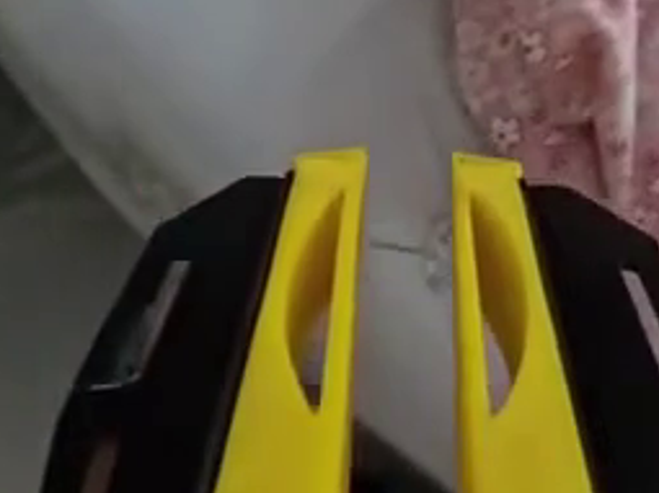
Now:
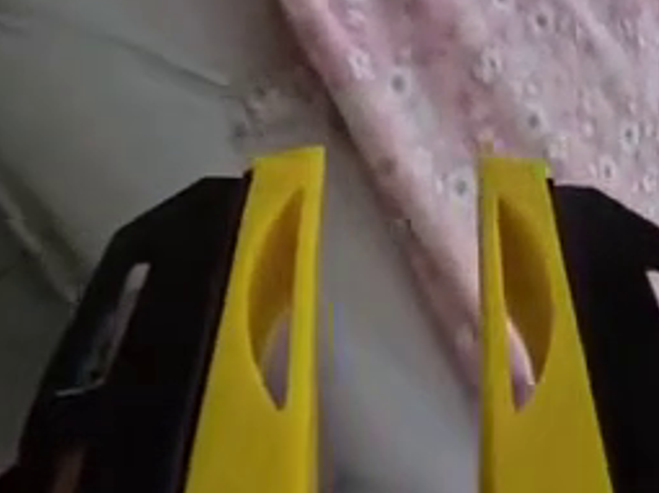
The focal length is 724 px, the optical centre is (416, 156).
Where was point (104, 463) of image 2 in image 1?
on the gripper
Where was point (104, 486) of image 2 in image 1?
on the gripper
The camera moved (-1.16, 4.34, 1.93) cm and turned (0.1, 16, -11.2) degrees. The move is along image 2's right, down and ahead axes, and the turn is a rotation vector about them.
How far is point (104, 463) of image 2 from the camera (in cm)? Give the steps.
Same point in image 1: it moves with the camera, so can't triangulate
Estimated depth: about 6.9 cm
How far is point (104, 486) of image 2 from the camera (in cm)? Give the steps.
Same point in image 1: it moves with the camera, so can't triangulate
Estimated depth: about 6.7 cm
